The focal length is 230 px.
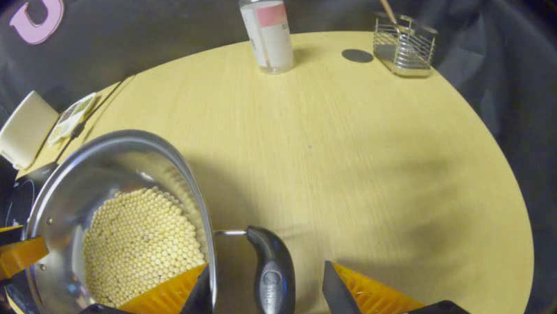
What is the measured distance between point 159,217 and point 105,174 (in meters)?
0.091

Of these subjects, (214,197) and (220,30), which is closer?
(214,197)

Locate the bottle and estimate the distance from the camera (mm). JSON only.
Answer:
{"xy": [266, 25], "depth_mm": 265}

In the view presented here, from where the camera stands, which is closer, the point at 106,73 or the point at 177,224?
the point at 177,224

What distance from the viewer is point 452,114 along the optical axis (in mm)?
248

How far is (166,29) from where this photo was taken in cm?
38.0

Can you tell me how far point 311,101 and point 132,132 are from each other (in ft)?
0.719

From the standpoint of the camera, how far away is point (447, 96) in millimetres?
273

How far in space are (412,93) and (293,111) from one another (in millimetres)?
189

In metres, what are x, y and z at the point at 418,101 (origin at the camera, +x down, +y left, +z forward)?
(-0.098, -0.204, 0.270)

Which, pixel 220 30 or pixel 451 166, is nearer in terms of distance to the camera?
pixel 451 166

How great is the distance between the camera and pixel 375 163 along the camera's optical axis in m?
0.216

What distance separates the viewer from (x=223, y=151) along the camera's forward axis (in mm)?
251

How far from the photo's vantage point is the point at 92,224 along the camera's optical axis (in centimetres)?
19.9

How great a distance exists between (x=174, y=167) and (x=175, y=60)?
17.97 inches

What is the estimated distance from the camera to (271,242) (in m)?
0.112

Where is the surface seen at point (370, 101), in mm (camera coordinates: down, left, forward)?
(-87, -124, 276)

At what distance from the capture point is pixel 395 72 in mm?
304
